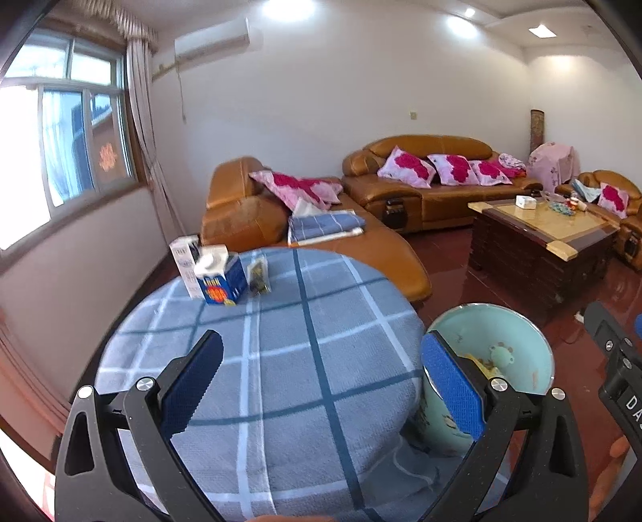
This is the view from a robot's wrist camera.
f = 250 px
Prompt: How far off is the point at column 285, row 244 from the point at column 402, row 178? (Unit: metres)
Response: 1.35

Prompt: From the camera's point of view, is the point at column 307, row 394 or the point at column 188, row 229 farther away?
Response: point at column 188, row 229

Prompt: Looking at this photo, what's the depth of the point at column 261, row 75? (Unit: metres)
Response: 2.01

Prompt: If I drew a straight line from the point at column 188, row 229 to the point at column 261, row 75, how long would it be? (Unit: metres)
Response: 1.90

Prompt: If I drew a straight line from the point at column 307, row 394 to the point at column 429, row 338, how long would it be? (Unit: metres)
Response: 0.21

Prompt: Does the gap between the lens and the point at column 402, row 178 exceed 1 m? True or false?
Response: true

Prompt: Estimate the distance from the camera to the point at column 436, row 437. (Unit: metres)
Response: 0.29

